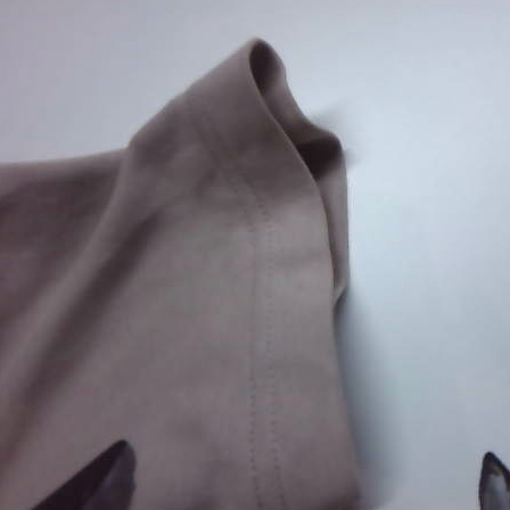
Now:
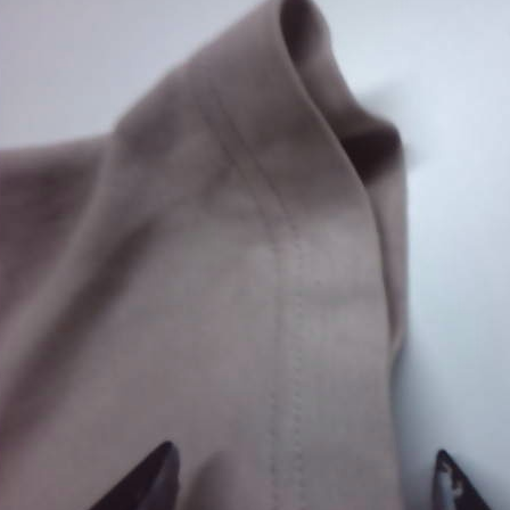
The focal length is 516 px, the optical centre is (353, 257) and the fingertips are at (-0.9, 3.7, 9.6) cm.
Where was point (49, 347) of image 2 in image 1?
[77, 314]
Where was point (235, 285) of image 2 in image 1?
[221, 257]
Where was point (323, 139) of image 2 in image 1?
[284, 145]
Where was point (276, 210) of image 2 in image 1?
[251, 199]
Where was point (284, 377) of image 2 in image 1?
[258, 317]
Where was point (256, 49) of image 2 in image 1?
[234, 82]
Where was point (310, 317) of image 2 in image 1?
[277, 275]
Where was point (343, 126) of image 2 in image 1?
[298, 137]
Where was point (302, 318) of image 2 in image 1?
[271, 276]
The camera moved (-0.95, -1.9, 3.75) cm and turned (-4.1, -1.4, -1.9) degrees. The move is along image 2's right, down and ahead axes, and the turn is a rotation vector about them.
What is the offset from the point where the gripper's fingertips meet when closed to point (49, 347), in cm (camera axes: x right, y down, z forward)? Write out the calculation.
In image 1: (77, 314)
Lens distortion: small
Corrected for the turn = (77, 314) rotated by (4.1, 1.4, 1.9) degrees = (93, 268)
Disparity in y = 268 − 347 = -79 px
Pixels from centre = 268 − 257 = 11 px
Depth = (focal length × move down − pixels from centre × move ahead) / disparity = (516 × (-1.9) − 11 × 3.75) / (-79) = (-980.4 − 41.25) / (-79) = -1021.65 / (-79) = 12.9 cm
Right of the camera = (x − centre x) × depth / focal length = (49 − 353) × 12.9 / 516 = -7.6 cm
Down from the camera = (y − centre y) × depth / focal length = (347 − 257) × 12.9 / 516 = 2.2 cm
From the fingertips = (right, down, depth) − fingertips = (-7.6, 2.2, 12.9) − (-0.9, 3.7, 9.6) = (-6.7, -1.5, 3.3) cm
Would the fingertips close on that exact spot? no
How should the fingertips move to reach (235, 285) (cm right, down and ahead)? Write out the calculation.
In image 1: (221, 257)
Lens distortion: small
Corrected for the turn = (221, 257) rotated by (4.1, 1.4, 1.9) degrees = (235, 216)
Disparity in y = 216 − 285 = -69 px
Pixels from centre = 216 − 257 = -41 px
Depth = (focal length × move down − pixels from centre × move ahead) / disparity = (516 × (-1.9) − (-41) × 3.75) / (-69) = (-980.4 − (-153.75)) / (-69) = -826.65 / (-69) = 12.0 cm
Right of the camera = (x − centre x) × depth / focal length = (235 − 353) × 12.0 / 516 = -2.7 cm
Down from the camera = (y − centre y) × depth / focal length = (285 − 257) × 12.0 / 516 = 0.7 cm
From the fingertips = (right, down, depth) − fingertips = (-2.7, 0.7, 12.0) − (-0.9, 3.7, 9.6) = (-1.8, -3.0, 2.4) cm
Would the fingertips close on that exact spot? no
